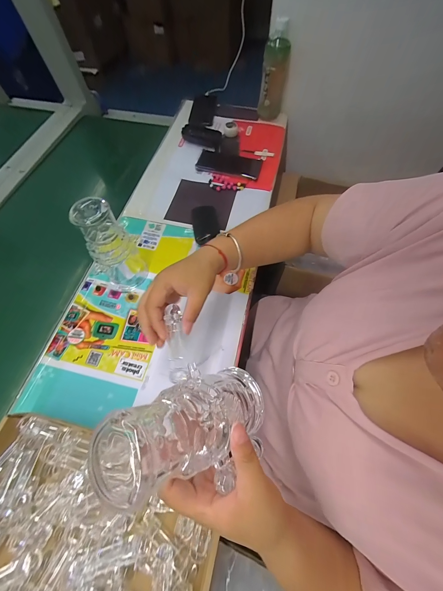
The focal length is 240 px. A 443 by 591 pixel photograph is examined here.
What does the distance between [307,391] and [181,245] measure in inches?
15.06

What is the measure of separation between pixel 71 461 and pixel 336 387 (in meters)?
0.349

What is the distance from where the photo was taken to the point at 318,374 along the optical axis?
10.94 inches

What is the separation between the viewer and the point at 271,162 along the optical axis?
641mm

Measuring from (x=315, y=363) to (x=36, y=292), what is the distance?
1113mm

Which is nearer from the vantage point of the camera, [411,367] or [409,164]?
[411,367]

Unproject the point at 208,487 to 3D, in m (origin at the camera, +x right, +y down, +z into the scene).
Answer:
(-0.011, 0.172, 0.213)

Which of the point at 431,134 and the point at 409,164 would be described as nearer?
the point at 431,134

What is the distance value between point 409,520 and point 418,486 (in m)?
0.026

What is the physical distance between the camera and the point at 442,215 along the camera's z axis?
0.207m

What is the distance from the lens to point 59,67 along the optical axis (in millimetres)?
696

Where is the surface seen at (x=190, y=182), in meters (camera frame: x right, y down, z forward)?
(-0.079, -0.288, 0.604)

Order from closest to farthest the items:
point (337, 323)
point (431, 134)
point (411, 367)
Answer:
point (411, 367)
point (337, 323)
point (431, 134)

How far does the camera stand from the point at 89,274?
48.5cm

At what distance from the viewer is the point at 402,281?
0.761 ft

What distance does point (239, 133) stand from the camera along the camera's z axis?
2.272 feet

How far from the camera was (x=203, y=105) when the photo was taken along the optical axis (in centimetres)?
76.1

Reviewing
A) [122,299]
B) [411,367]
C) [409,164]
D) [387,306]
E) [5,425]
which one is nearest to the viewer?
[411,367]

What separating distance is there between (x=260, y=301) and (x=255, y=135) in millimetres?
486

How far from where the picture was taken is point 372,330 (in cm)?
24.0

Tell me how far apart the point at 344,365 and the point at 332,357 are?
0.015m

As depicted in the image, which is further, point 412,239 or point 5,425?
point 5,425

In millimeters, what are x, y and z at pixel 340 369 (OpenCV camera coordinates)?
(130, 81, 258)
